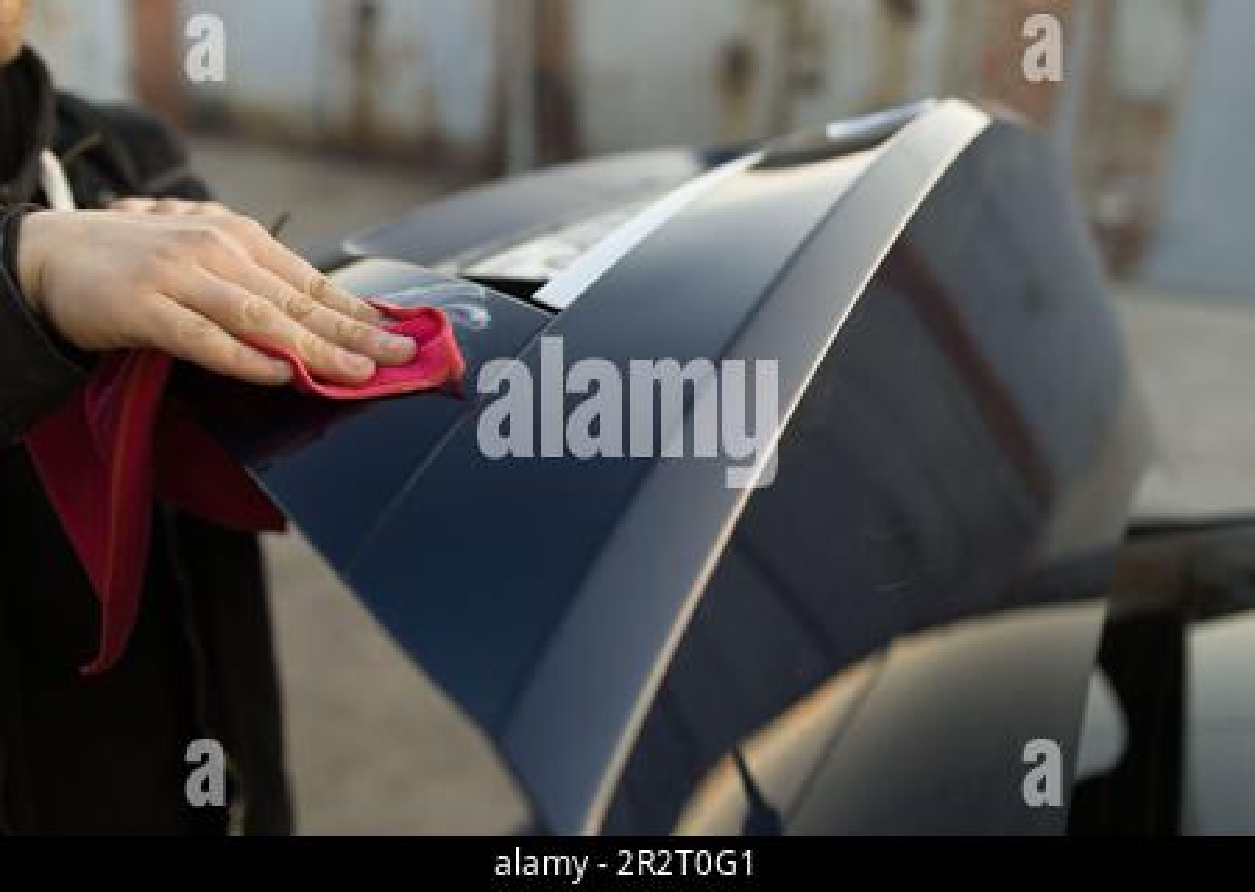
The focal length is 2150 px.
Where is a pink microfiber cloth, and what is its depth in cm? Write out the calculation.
Pixel: (182, 458)
Edges: (65, 519), (444, 324)
Apparent size = √((444 - 65)² + (519 - 324)²) = 426 px
Real size ≈ 22.0 cm
Distance = focal length · real size / apparent size = 2150 · 22.0 / 426 = 111.0 cm
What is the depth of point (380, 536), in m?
0.964
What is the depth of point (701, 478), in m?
0.977
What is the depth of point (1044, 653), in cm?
118.2
